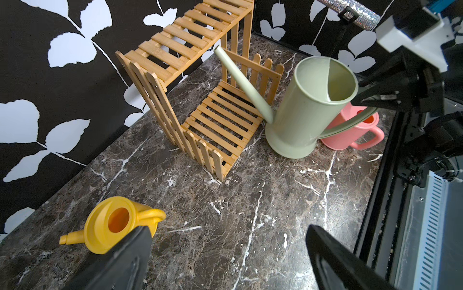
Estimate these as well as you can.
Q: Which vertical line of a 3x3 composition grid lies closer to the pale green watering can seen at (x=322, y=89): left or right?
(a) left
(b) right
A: b
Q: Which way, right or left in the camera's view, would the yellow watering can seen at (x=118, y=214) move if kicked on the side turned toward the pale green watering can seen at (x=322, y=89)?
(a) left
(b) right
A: a
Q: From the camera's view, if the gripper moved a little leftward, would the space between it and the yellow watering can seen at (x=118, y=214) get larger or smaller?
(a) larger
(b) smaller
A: b
